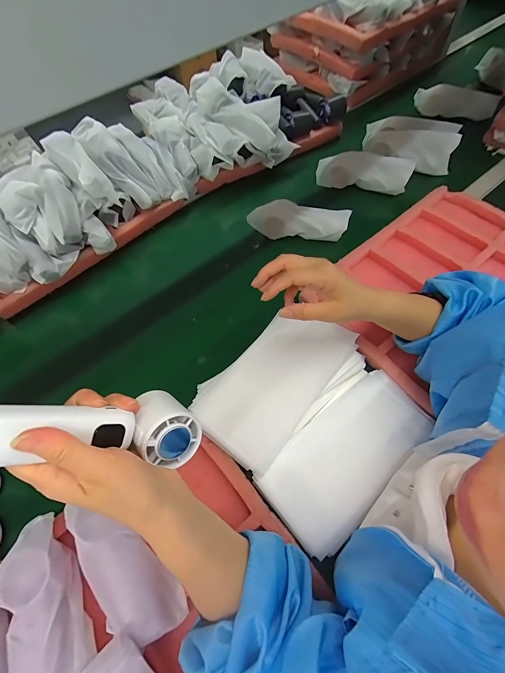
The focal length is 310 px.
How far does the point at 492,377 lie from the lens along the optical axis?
275 millimetres

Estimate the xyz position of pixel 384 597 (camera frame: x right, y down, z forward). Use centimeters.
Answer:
(9.2, 18.2, 21.6)

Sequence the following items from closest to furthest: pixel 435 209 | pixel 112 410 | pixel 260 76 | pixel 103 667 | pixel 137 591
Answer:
1. pixel 112 410
2. pixel 103 667
3. pixel 137 591
4. pixel 435 209
5. pixel 260 76

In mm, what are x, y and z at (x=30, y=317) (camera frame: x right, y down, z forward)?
(-443, -37, 627)

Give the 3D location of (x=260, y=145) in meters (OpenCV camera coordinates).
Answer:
(0.018, -0.412, 0.673)

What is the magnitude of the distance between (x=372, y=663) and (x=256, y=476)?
0.235m

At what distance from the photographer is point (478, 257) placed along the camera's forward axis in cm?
57.1

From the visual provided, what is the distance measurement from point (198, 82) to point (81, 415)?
0.824 meters

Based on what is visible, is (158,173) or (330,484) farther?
(158,173)

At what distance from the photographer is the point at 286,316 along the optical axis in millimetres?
366

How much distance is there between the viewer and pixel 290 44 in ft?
2.839

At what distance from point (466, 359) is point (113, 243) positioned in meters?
0.608

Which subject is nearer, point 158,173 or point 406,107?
point 158,173

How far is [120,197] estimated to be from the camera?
0.622 meters

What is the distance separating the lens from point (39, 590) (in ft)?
1.076

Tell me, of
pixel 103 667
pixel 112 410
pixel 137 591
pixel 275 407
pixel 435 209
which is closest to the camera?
pixel 112 410

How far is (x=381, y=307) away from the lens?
14.92 inches

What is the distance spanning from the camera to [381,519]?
1.030 feet

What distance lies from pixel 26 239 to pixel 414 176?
2.764 ft

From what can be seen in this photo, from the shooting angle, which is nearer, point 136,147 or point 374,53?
point 136,147

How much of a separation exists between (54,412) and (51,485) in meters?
0.050

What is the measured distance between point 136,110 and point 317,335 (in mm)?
756

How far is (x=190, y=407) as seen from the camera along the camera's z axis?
0.439 m
